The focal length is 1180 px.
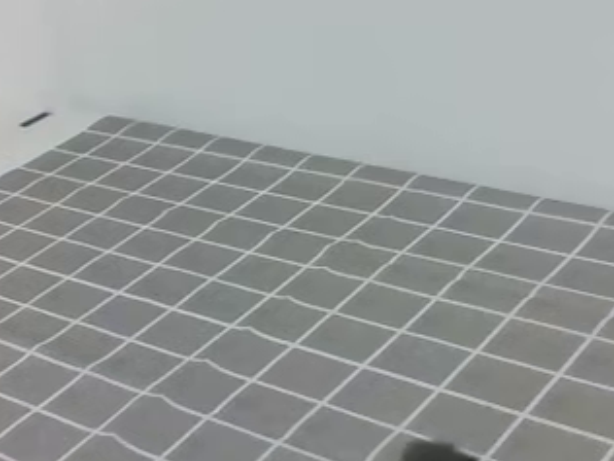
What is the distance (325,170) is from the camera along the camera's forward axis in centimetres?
86.4

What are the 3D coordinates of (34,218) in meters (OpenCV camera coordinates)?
(-0.198, -0.009, 0.848)

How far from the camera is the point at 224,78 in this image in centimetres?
91.4

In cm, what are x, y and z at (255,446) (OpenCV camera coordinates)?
(-2.5, 10.7, 58.4)

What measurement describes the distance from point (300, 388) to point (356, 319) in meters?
0.071

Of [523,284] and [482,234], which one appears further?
[482,234]

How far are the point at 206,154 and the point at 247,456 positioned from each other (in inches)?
15.04

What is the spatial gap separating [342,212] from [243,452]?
26.0cm

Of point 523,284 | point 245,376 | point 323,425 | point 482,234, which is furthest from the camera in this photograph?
point 482,234

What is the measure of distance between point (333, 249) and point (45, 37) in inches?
15.72

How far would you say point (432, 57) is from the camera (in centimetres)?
79.4

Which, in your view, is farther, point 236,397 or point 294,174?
point 294,174

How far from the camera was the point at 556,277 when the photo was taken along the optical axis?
69.8cm

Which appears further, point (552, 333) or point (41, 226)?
point (41, 226)

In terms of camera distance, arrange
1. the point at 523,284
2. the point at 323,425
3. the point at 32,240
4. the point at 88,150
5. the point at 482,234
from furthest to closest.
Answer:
the point at 88,150, the point at 32,240, the point at 482,234, the point at 523,284, the point at 323,425

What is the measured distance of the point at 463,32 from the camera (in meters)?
0.771

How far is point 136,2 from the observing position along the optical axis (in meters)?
0.932

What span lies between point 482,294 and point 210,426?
7.33 inches

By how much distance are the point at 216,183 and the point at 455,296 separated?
9.53 inches

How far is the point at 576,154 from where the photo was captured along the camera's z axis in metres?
0.766

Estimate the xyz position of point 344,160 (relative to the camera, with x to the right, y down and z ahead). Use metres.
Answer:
(0.028, -0.052, 0.877)

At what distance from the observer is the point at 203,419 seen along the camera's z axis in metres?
0.609

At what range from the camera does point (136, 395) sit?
2.078 feet
